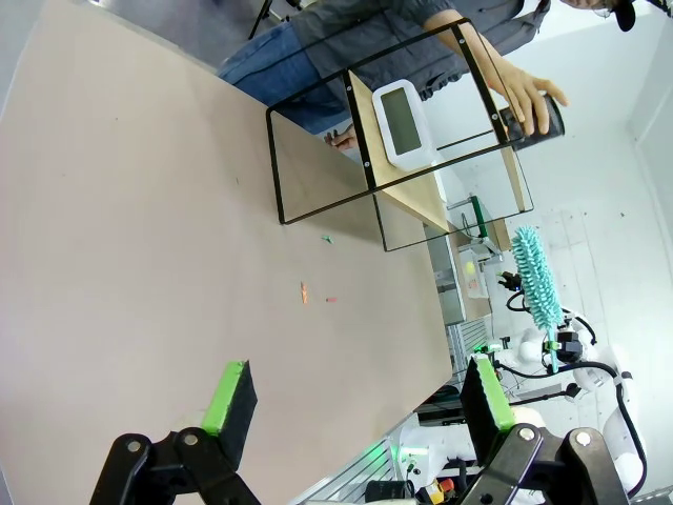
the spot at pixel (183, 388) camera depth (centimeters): 34.5
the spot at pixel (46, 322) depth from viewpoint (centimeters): 24.2
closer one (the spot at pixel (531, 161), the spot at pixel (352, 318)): spot at pixel (352, 318)
